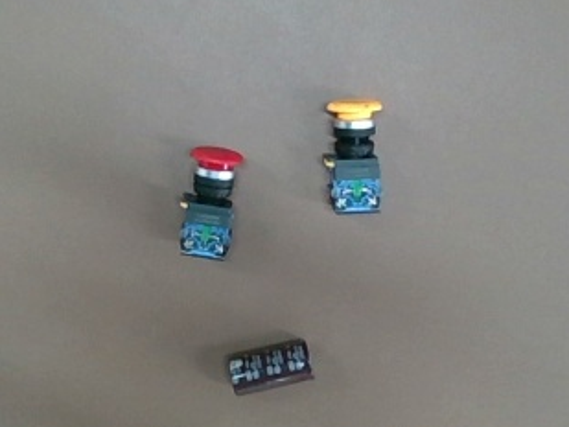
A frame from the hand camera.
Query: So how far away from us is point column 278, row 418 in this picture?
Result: Around 57.3 centimeters.
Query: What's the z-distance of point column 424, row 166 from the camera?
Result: Around 54.1 centimeters.
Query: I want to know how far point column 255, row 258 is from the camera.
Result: Around 54.7 centimeters.
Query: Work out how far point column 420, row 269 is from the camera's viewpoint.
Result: Around 55.6 centimeters.
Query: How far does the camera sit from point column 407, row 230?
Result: Around 55.0 centimeters.
